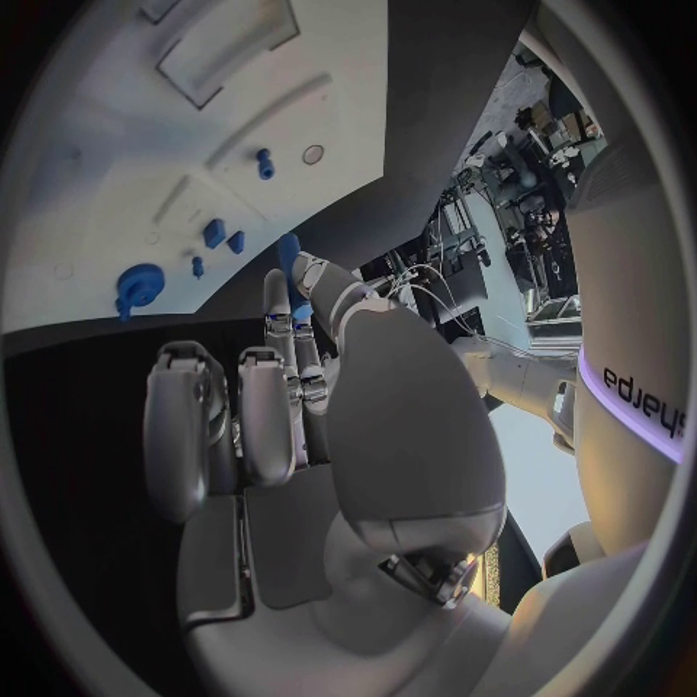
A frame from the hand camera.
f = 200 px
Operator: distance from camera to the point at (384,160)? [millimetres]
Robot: 209 mm or so.
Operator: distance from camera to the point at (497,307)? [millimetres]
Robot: 2421 mm or so.
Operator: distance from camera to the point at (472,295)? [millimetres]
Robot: 1263 mm or so.
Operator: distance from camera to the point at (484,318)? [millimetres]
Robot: 2498 mm or so.
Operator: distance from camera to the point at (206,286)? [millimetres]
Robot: 272 mm or so.
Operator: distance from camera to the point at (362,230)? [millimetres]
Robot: 392 mm or so.
